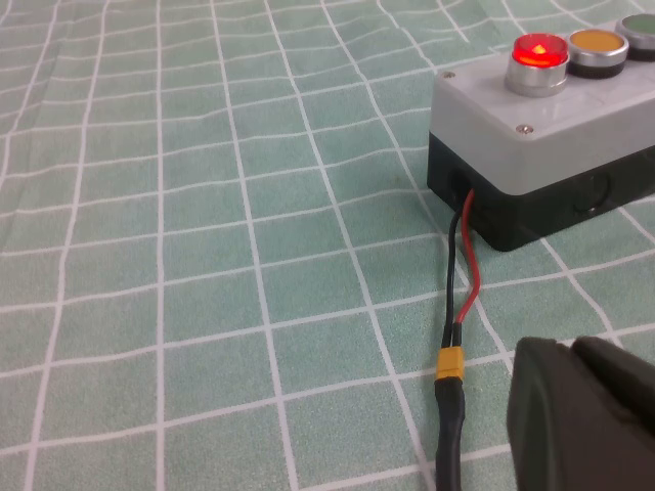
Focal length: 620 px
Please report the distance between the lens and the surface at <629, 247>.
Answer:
0.303 meters.
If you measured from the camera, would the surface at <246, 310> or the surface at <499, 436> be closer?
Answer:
The surface at <499, 436>.
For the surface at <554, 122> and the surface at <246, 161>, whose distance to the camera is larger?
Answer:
The surface at <246, 161>.
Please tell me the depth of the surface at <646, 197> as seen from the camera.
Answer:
0.328 meters.
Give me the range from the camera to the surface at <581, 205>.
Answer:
0.308 meters.
